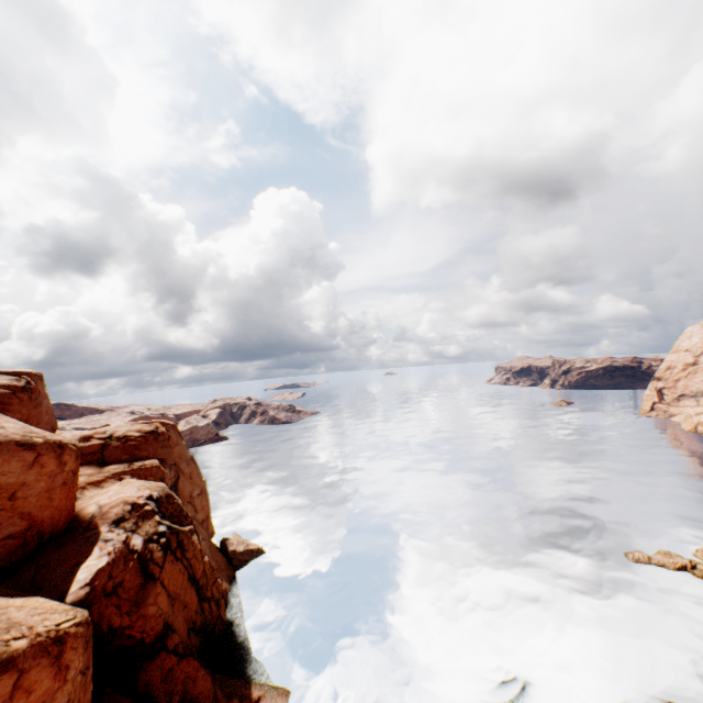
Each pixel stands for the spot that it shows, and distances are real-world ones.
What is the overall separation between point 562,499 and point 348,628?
42.7 m

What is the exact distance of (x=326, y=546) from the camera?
50.2 meters

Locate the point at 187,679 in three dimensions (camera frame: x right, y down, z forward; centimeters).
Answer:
(-1192, 2380, 2552)

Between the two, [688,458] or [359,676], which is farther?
[688,458]

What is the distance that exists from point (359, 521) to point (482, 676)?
29.8m

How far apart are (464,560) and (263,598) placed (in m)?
24.7

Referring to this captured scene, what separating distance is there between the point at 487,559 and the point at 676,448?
64.6m

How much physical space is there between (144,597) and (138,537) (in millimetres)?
4438

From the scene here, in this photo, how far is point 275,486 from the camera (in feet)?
250

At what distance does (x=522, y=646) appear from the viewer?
3119 cm

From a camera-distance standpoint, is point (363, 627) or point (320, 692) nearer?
point (320, 692)

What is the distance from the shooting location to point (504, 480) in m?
68.4

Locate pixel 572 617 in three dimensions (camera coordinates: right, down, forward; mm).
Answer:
(21291, 25624, 33812)

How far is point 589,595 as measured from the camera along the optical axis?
36.5m

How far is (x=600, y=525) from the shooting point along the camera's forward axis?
49531 millimetres

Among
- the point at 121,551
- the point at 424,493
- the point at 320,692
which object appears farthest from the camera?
the point at 424,493

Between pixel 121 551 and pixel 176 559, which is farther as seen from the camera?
pixel 176 559

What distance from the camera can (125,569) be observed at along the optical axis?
26.1m

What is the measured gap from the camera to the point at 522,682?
27.9 m

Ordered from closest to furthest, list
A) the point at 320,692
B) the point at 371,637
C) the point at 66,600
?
the point at 66,600
the point at 320,692
the point at 371,637

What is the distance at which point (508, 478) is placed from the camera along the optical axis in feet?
228

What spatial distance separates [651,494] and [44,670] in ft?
250

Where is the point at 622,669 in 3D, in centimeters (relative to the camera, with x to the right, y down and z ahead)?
(2179, 2559, 2828)
